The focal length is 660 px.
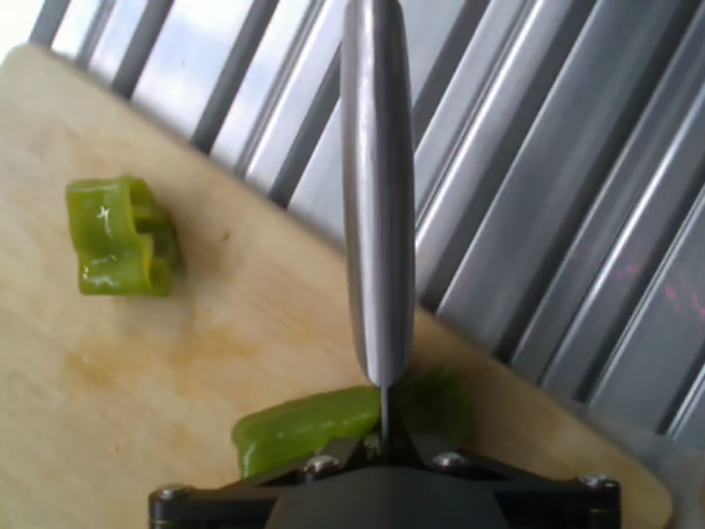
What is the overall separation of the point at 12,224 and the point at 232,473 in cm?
13.7

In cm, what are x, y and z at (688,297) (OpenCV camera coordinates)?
(14.5, 1.4, 27.9)

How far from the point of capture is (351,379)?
27.6 centimetres

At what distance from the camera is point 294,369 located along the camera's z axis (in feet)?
0.911

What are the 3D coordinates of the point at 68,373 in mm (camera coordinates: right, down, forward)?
(-118, 46, 288)

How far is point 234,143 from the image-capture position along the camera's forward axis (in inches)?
11.44

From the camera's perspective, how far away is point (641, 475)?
275mm

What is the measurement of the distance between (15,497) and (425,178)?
8.75 inches

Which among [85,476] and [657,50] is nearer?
[657,50]

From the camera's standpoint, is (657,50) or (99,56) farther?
(99,56)

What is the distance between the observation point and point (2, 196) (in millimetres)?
283

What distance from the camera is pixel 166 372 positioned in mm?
284

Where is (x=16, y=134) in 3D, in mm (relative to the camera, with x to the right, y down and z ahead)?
(-135, -53, 279)

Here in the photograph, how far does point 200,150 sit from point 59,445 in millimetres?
138

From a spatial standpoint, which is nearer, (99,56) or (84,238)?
(84,238)

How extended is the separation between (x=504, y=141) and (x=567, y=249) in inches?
2.12

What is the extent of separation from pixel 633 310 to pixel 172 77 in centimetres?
22.3

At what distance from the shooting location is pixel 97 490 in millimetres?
292

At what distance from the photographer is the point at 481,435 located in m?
0.278

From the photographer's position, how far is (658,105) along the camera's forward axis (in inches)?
10.72

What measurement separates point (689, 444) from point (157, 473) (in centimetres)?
23.1
